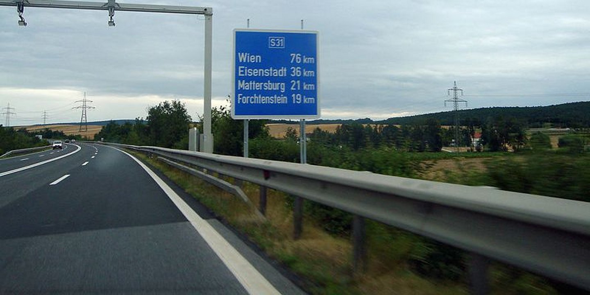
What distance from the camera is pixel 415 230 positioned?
12.4 ft

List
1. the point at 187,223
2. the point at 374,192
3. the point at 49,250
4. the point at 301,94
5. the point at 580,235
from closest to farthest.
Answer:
the point at 580,235, the point at 374,192, the point at 49,250, the point at 187,223, the point at 301,94

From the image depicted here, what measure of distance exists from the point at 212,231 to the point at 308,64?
20.1 ft

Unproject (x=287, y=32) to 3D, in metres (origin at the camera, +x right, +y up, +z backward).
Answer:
(-0.18, 2.64, -12.70)

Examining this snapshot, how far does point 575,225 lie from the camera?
2.50 metres

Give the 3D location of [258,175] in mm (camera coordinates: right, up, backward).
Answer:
(-515, -399, -7836)

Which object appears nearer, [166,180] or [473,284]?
[473,284]

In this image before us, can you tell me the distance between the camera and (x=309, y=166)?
660cm

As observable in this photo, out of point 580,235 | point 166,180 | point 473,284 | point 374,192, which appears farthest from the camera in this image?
point 166,180

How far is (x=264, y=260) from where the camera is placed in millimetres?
5816

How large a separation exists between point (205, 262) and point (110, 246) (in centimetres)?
151

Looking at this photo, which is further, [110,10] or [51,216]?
[110,10]

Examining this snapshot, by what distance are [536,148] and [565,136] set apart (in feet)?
1.02

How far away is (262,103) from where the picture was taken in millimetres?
12664

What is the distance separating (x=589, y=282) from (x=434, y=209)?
4.02ft

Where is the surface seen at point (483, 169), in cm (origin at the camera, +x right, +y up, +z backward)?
(194, -23, -567)

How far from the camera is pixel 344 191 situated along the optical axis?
16.4ft

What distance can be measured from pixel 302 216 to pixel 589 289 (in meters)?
4.25

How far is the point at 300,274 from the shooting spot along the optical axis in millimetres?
5160

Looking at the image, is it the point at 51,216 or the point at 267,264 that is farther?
the point at 51,216

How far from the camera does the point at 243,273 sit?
5305 mm

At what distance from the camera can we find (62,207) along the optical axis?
1013cm

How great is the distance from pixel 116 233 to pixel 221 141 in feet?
72.6
